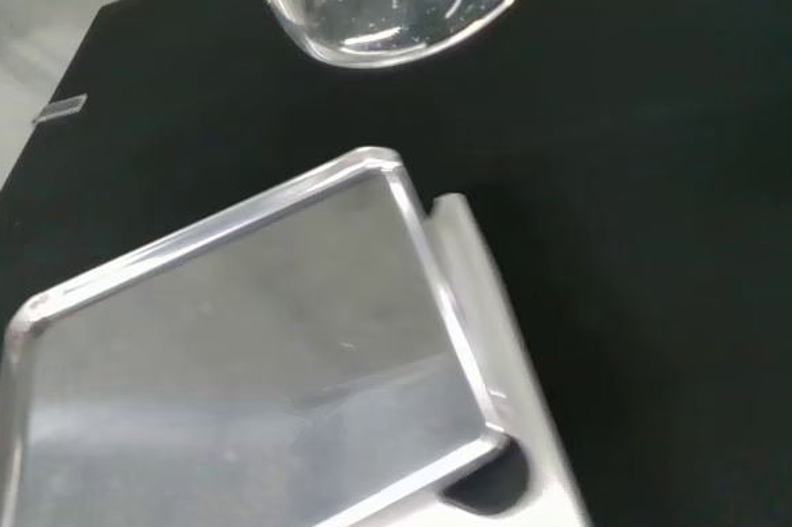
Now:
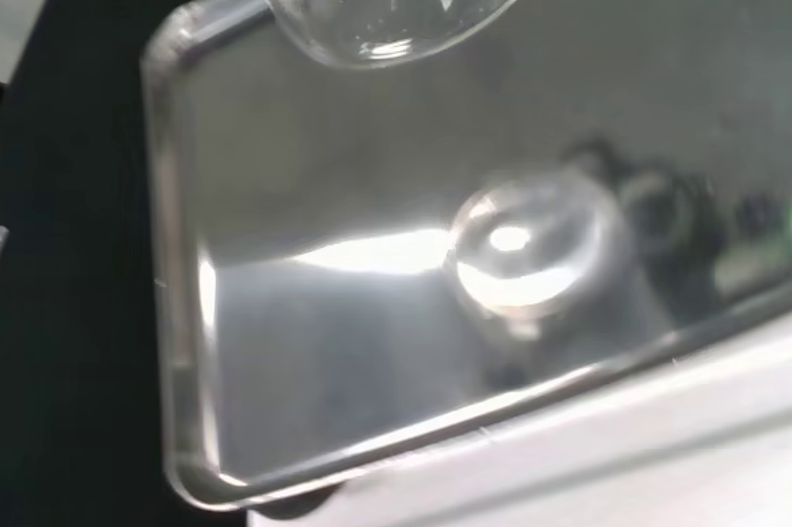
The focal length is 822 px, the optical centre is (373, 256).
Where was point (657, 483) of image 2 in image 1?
out of view
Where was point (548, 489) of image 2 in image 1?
out of view
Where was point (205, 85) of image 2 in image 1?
[52, 344]
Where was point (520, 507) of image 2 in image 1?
out of view
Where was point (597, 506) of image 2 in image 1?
out of view
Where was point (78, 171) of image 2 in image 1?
out of view
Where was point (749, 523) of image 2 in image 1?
out of view
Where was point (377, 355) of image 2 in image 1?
out of view
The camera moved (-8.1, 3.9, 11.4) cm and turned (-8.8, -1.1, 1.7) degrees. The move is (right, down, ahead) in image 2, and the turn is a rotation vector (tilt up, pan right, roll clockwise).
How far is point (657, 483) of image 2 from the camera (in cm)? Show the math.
Same point in image 1: out of view, so can't triangulate
Estimated depth ≈ 15.1 cm
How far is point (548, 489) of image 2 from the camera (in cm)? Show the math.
Same point in image 1: out of view, so can't triangulate
Estimated depth ≈ 15.7 cm
